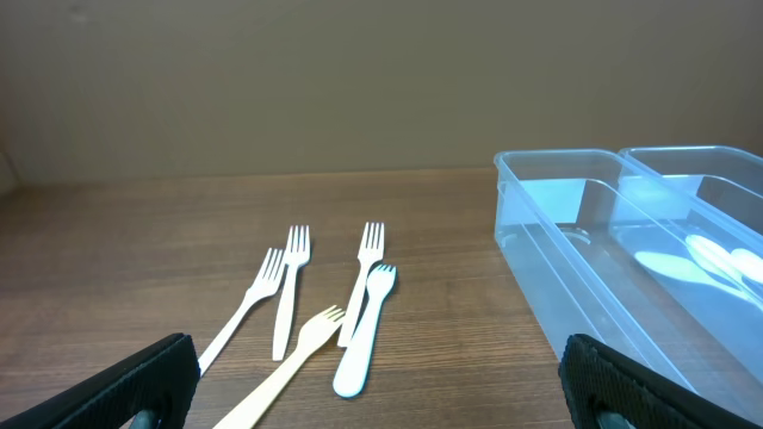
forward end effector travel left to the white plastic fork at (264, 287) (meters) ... 0.237
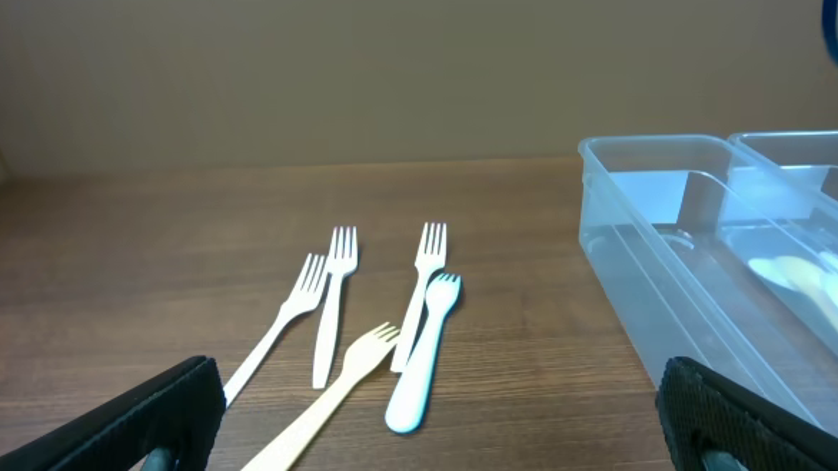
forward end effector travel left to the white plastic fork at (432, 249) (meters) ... 0.310
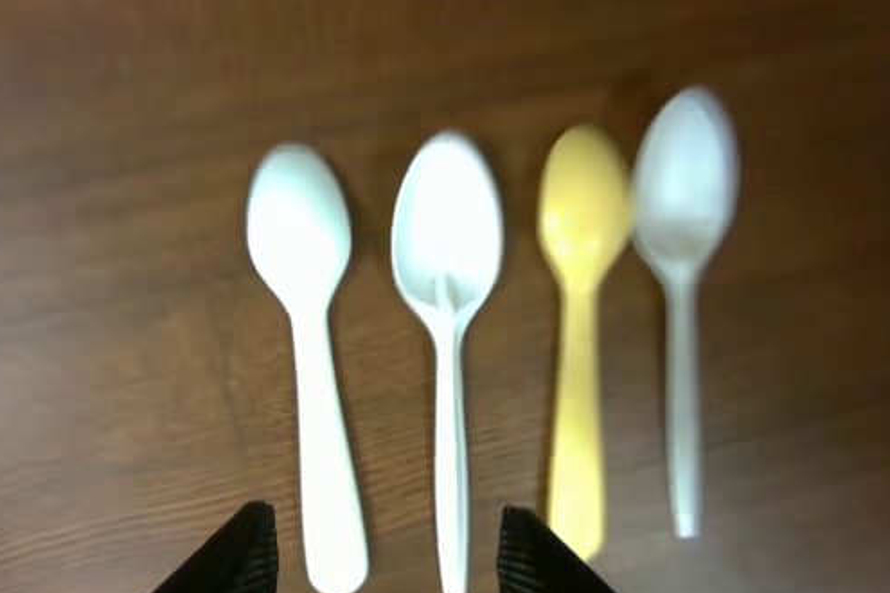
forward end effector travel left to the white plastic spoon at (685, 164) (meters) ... 0.135
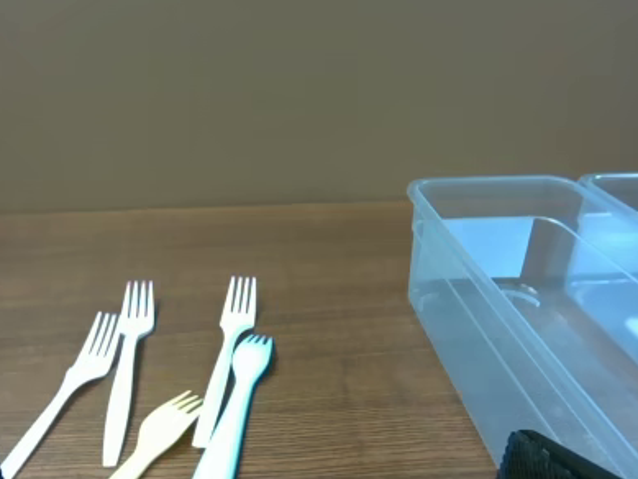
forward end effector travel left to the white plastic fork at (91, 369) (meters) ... 0.235
